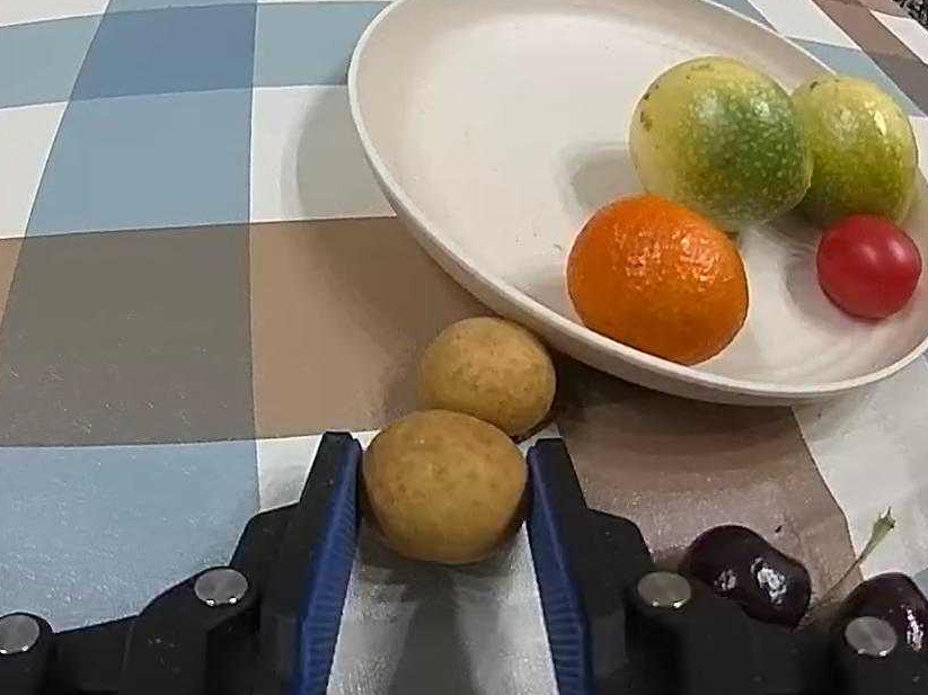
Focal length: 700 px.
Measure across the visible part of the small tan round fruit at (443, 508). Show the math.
True span ≈ 2.8 cm
Endpoints: (443, 410), (443, 562)
Apparent span = 562 − 410 = 152 px
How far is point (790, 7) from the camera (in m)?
0.400
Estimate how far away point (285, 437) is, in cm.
16.0
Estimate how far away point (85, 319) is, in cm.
17.2
